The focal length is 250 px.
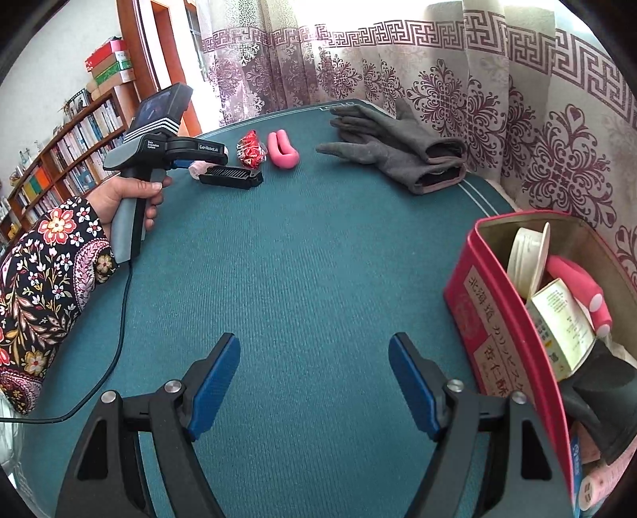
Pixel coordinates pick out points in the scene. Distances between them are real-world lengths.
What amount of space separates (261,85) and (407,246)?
0.557m

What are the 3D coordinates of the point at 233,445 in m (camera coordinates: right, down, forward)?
(-0.049, 0.106, 0.116)

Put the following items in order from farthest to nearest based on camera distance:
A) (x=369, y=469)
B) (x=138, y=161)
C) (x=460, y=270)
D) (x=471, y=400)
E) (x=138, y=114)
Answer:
(x=138, y=114) > (x=138, y=161) > (x=460, y=270) > (x=369, y=469) > (x=471, y=400)

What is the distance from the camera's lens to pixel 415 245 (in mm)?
193

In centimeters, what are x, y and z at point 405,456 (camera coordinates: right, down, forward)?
(5.1, 10.2, 10.1)

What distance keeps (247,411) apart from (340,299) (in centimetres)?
10.0

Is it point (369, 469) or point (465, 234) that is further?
point (465, 234)

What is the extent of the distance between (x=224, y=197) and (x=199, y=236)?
0.220ft

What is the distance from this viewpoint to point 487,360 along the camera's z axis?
0.341ft

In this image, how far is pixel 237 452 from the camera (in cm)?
11.3

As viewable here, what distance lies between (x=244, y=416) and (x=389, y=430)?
0.087 metres

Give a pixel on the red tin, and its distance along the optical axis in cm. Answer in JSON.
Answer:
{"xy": [501, 318], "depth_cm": 9.3}

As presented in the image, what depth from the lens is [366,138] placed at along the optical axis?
288 millimetres

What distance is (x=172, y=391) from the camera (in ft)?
0.221

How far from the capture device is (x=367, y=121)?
27.9cm

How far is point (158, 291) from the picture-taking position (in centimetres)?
20.0

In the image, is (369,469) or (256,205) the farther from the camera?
(256,205)

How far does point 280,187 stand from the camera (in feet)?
0.890
